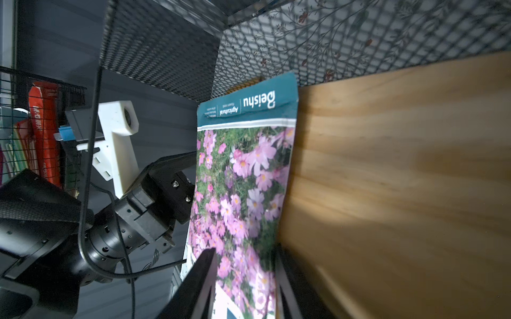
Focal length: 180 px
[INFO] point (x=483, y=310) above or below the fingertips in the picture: below
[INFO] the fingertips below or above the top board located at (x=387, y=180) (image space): below
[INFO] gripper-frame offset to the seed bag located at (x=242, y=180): left: 0.4 centimetres, up: 3.0 centimetres, forward: 2.4 centimetres
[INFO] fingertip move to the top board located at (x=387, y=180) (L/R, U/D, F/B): right: 4.9 centimetres, up: 5.3 centimetres, back: 0.9 centimetres
